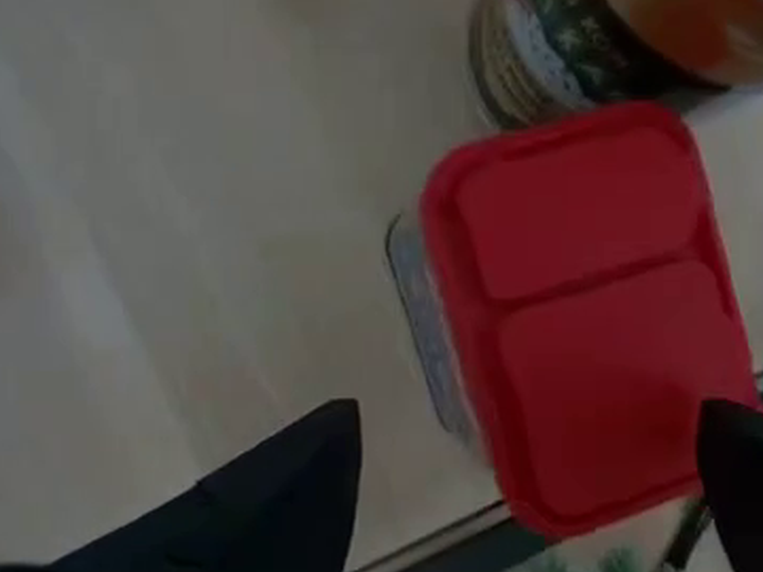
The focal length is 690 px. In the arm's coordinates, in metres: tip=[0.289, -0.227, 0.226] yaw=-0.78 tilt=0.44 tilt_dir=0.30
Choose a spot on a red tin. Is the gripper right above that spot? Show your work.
Red tin: at (588, 318)
Going straight down, the gripper lands at: (532, 428)
Error right in the picture ~ 0.007 m
Error up in the picture ~ 0.017 m
Picture right, in the arm's axes = (cos(yaw), sin(yaw)) = (cos(-0.78), sin(-0.78)) = (0.711, -0.703)
Picture up, in the arm's axes = (-sin(yaw), cos(yaw)) = (0.703, 0.711)
Move = error right * picture right + error up * picture up = 0.007 * (0.711, -0.703) + 0.017 * (0.703, 0.711) = (0.017, 0.007) m
Goal = tip + move = (0.289, -0.227) + (0.017, 0.007) = (0.306, -0.220) m
Length of the move = sqrt(0.017**2 + 0.007**2) = 0.018 m
Lined up (within 0.02 m)? 0.018 < 0.02, so yes
